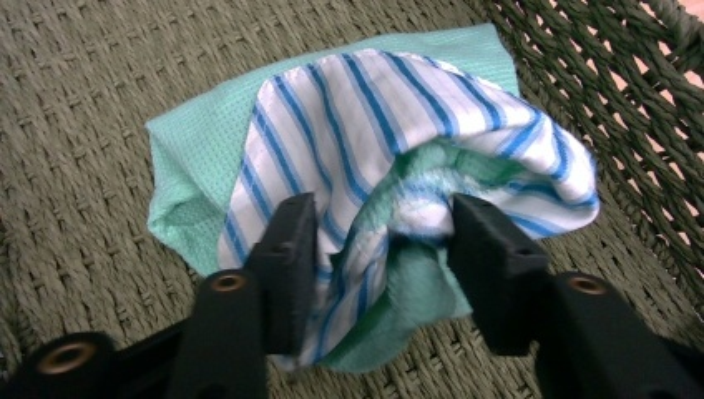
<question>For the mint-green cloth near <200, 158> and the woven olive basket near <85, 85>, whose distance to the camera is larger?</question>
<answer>the woven olive basket</answer>
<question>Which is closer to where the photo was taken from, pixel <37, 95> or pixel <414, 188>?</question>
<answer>pixel <414, 188></answer>
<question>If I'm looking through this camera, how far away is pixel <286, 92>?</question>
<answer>about 117 millimeters</answer>
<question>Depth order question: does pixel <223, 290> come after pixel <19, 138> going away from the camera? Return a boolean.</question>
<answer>false</answer>
